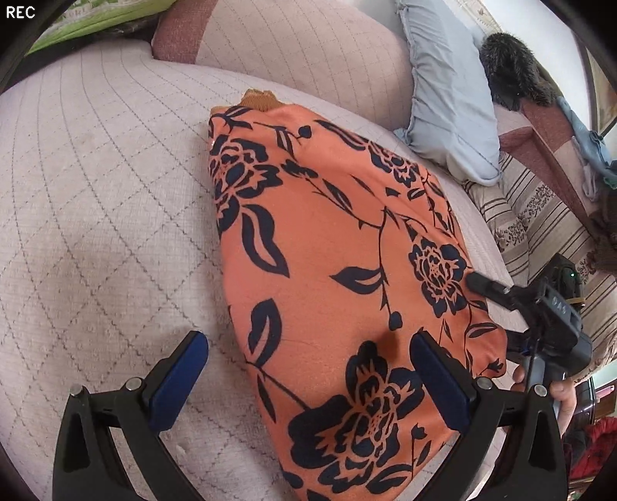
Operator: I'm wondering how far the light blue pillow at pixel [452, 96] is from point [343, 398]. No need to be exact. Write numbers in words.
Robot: forty-eight centimetres
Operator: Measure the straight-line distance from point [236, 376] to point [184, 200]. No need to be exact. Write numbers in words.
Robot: twelve centimetres
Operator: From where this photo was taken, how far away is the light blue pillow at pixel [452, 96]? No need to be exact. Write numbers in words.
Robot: twenty-nine centimetres
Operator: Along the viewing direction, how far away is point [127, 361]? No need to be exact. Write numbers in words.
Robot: nine centimetres
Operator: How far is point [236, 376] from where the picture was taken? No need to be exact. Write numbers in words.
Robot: twelve centimetres
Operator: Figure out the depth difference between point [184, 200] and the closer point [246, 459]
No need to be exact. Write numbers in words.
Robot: five centimetres
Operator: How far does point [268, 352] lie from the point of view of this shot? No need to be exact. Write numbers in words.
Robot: eight centimetres
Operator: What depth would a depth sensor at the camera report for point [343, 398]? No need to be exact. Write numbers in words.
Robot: eight centimetres
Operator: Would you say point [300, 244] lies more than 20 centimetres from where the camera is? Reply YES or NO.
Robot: NO
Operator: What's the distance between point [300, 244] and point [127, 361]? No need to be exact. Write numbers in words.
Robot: eleven centimetres
